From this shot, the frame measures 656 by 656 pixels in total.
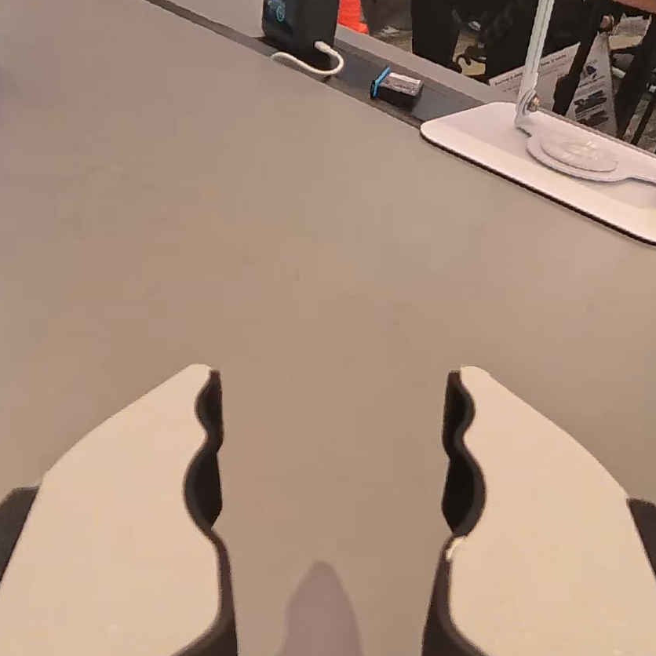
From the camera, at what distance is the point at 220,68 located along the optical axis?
0.59m

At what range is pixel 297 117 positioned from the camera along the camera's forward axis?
530mm

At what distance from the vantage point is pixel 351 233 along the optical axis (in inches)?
15.27

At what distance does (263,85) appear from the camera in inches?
22.77

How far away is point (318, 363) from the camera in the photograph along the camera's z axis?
0.28 m

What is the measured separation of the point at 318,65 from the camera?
648 mm

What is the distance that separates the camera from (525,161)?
1.702 feet

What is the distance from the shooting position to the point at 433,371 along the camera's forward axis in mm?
293
